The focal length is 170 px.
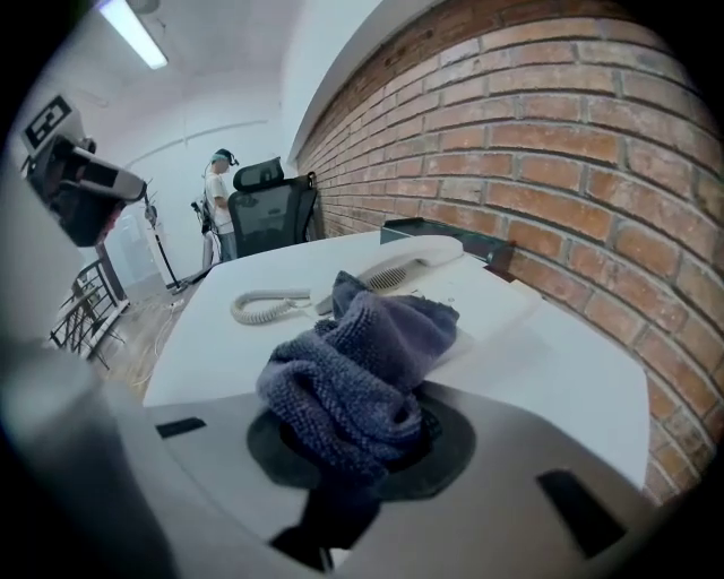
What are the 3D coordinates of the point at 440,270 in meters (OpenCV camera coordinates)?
(0.087, -0.022, 0.191)

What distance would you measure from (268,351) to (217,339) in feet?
0.298

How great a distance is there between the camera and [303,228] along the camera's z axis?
53.20 inches

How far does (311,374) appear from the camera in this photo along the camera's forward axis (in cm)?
6.1

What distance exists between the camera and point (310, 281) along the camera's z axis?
0.318 m

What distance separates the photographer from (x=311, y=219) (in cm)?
175.1

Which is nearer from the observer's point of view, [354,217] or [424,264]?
[424,264]

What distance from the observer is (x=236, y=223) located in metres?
0.898

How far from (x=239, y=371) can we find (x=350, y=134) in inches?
38.62

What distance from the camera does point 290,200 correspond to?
2.860 feet

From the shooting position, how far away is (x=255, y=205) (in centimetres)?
87.5

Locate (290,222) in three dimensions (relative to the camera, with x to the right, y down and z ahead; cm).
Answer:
(-44.4, -39.3, 90.7)

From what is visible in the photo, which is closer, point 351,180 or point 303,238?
point 351,180

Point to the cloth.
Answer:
(360, 363)

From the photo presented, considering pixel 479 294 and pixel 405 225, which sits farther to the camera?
pixel 405 225

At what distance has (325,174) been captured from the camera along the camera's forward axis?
3.598ft

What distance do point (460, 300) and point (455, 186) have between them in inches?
13.03

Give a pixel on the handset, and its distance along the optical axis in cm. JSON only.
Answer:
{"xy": [396, 266], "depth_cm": 18.7}

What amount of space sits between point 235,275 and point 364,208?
0.594 m
